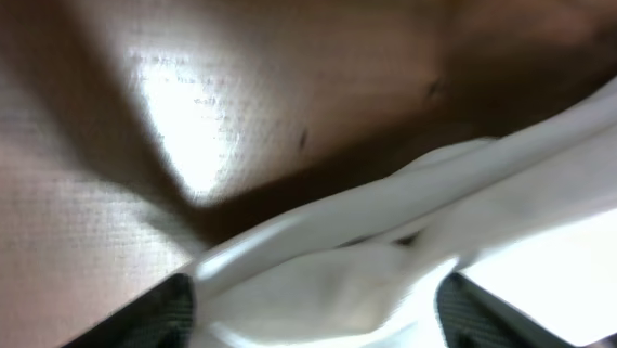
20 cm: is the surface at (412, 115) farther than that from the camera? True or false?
False.
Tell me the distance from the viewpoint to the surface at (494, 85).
Approximately 10.0 cm.
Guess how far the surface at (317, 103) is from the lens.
Approximately 8.7 cm.
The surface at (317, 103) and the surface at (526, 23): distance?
Approximately 5.9 cm.
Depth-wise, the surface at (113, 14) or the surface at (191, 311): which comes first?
The surface at (113, 14).
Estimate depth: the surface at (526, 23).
Approximately 8.8 cm.
